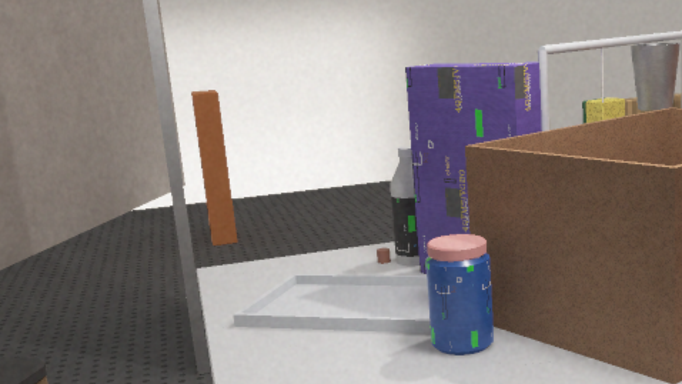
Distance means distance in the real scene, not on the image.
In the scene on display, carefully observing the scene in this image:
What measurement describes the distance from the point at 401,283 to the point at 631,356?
1.418ft

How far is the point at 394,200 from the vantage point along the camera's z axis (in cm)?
136.7

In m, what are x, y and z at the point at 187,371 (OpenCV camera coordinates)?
(-0.473, 0.561, 2.818)

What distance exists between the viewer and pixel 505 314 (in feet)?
3.426

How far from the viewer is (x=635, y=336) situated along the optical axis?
0.879 m

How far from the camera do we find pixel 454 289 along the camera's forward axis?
967 millimetres

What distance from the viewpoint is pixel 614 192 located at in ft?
2.865

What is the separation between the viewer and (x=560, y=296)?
962 mm

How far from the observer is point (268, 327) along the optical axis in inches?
45.24

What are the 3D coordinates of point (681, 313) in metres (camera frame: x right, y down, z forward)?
(0.334, 0.119, 0.839)

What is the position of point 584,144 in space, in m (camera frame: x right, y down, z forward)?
(0.322, -0.063, 1.161)

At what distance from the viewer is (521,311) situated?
102.0cm

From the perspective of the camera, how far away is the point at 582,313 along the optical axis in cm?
93.7
